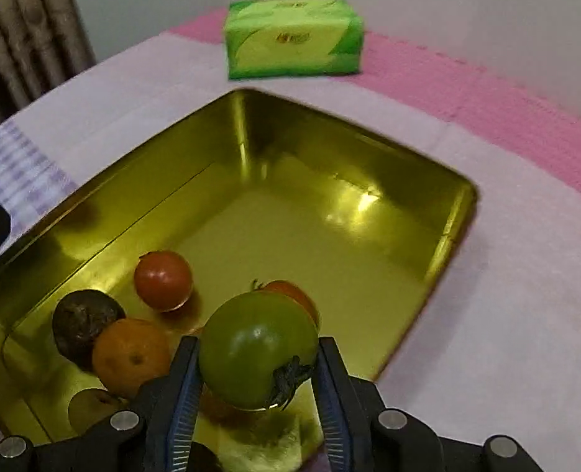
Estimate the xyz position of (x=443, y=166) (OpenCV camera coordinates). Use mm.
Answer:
(82, -37, 191)

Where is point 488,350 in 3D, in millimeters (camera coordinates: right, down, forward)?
(104, 58, 174)

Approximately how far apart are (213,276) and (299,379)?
4.53 inches

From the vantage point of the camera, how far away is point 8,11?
0.684m

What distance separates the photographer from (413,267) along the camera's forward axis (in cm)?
20.7

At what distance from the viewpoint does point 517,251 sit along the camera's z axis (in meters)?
0.214

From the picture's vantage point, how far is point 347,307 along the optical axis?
0.192 metres

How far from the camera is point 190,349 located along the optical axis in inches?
4.18

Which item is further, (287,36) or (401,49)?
(401,49)

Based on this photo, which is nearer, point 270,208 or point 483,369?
point 483,369

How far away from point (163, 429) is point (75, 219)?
16.0 cm

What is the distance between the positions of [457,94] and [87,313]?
0.361 metres

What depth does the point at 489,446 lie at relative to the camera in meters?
0.066

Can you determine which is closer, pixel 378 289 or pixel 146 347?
pixel 146 347

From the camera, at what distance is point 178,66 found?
388 millimetres

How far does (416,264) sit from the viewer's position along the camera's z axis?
8.16 inches

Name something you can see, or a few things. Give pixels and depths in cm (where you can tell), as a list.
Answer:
- green tomato (259, 349): 9.9 cm
- gold tray (452, 225)

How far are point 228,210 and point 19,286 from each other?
13.6 cm
